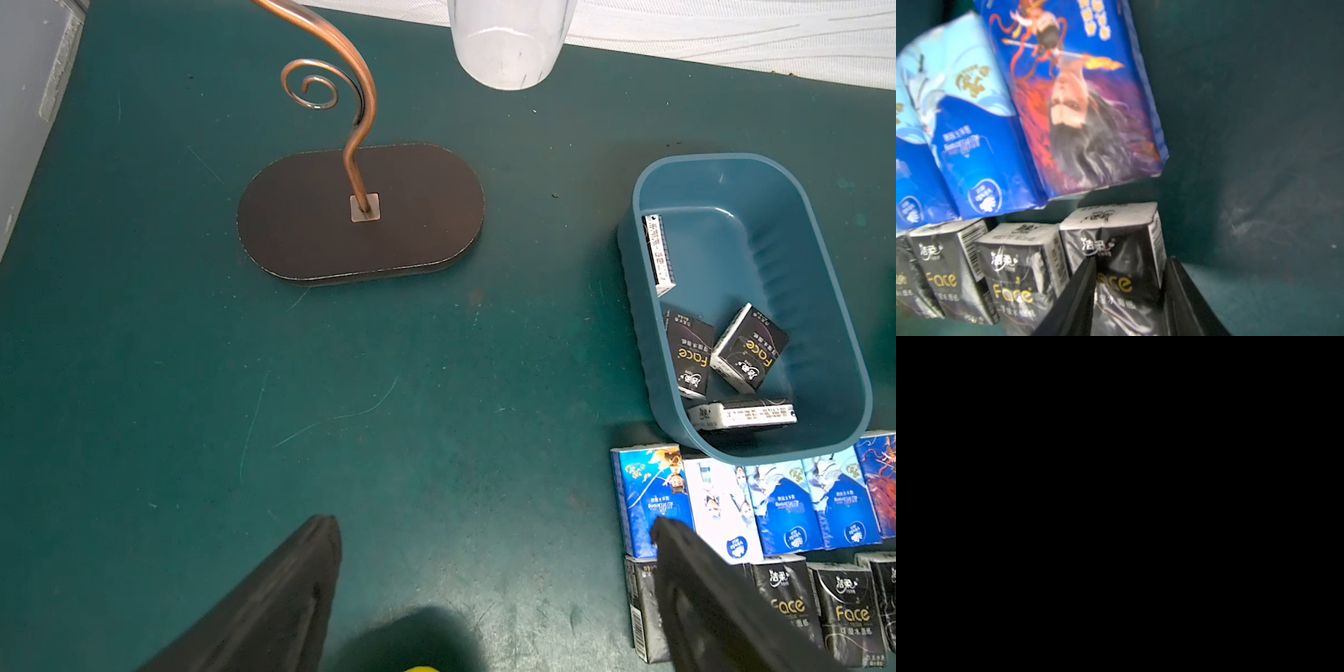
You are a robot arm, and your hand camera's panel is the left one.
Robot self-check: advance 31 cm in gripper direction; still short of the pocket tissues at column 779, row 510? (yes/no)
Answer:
no
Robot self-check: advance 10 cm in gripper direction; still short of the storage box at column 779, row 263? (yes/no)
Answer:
yes
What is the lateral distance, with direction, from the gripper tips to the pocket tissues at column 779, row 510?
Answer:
For the pocket tissues at column 779, row 510: 225 mm to the right.
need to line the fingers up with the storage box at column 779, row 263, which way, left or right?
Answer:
Right for the storage box at column 779, row 263.
